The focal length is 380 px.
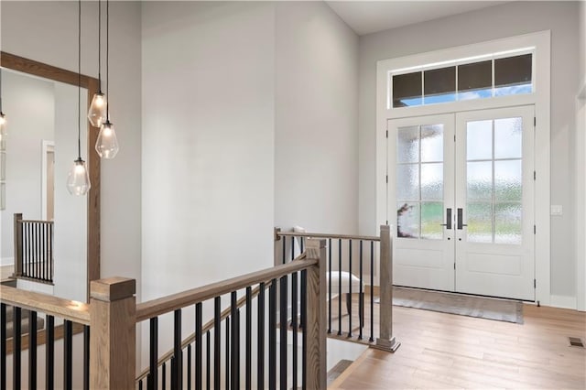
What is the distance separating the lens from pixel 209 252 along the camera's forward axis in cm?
390

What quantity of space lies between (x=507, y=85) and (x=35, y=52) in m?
5.13

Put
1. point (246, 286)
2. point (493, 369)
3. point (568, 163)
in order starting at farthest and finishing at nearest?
1. point (568, 163)
2. point (493, 369)
3. point (246, 286)

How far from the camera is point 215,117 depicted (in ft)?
12.6

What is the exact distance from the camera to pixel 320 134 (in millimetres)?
4395

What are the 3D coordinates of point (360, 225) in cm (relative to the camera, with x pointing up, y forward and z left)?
(-44, 546, -98)

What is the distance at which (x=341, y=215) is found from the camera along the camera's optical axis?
194 inches

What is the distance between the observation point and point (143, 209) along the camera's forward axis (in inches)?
173

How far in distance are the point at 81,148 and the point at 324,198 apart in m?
2.71

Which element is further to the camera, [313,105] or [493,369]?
[313,105]

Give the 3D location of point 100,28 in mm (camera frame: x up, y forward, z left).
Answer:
(1754, 3971, 2034)

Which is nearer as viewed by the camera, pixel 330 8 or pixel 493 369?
pixel 493 369

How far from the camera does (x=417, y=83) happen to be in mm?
5129

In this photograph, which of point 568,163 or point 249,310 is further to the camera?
point 568,163

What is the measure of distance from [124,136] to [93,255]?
52.7 inches

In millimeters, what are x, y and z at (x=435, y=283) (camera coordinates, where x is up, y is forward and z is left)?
(-1167, 4969, -1880)

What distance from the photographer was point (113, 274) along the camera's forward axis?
4105 mm

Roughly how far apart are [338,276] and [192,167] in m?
1.90

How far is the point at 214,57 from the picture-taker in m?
3.86

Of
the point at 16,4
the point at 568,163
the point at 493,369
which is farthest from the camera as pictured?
the point at 568,163

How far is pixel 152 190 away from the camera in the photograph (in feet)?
14.2

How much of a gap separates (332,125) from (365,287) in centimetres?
230

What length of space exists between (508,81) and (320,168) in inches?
101
